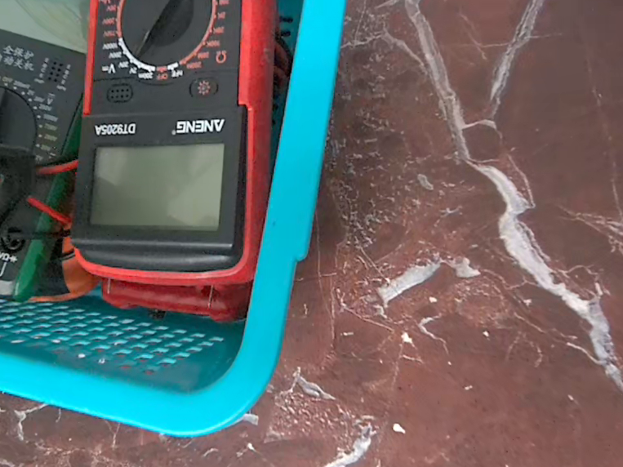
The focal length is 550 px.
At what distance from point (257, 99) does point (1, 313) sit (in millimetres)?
169

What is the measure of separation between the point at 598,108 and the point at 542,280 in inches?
3.43

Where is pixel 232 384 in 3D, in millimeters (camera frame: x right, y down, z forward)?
(-28, 47, 186)

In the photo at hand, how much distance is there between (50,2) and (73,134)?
6.7cm

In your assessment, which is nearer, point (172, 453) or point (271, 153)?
point (271, 153)

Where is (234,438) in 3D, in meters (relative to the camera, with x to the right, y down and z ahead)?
(-0.042, 0.099, 0.288)

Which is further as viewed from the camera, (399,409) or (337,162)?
(337,162)

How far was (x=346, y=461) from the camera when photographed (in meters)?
0.276

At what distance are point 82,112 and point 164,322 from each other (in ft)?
0.363

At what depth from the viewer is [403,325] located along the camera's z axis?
0.934ft

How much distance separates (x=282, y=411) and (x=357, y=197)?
0.112 meters

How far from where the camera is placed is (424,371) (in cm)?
27.8

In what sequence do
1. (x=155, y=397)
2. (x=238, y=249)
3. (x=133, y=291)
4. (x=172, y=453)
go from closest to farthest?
1. (x=155, y=397)
2. (x=238, y=249)
3. (x=133, y=291)
4. (x=172, y=453)

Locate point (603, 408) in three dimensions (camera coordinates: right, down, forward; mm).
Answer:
(128, 72, 262)

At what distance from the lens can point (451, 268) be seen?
286 millimetres

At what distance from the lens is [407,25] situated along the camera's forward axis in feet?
1.049

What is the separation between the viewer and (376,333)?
28.6 centimetres

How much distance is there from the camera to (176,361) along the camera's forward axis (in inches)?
9.11

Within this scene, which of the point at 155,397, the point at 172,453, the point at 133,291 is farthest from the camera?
the point at 172,453

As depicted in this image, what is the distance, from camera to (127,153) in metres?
0.230

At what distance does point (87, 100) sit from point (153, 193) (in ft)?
0.179

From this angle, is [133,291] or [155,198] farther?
[133,291]

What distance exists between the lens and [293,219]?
195 mm
